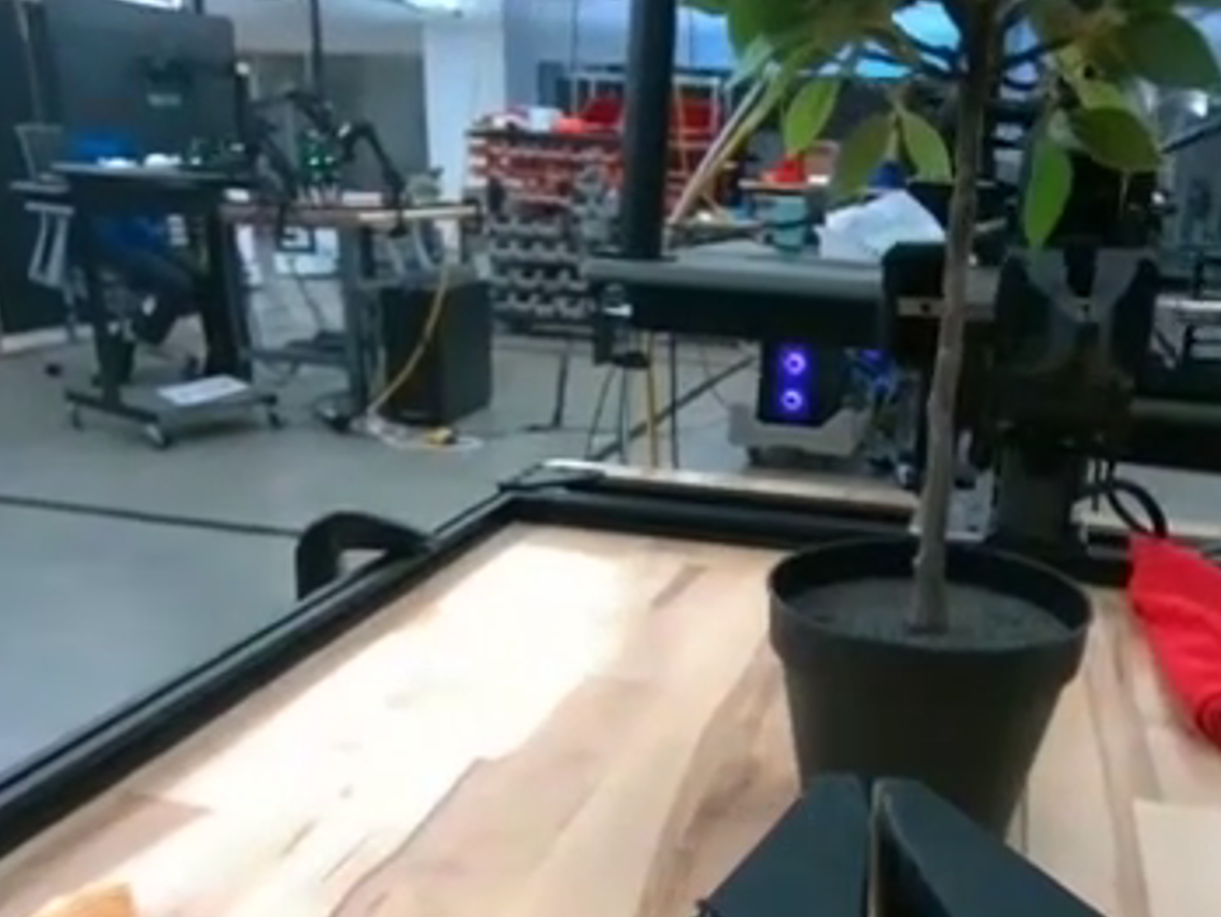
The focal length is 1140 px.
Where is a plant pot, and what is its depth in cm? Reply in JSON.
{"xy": [921, 708], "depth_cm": 41.2}
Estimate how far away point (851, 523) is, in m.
0.891
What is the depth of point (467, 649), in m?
0.669
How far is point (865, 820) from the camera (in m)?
0.094
